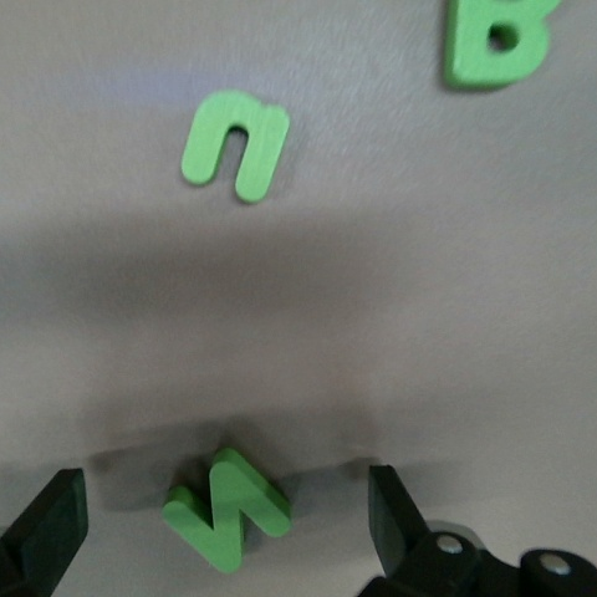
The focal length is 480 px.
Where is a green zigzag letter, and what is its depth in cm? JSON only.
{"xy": [241, 494], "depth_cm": 14.3}
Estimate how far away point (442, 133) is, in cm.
12.6
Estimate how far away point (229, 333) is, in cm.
13.9
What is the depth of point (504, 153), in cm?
12.7
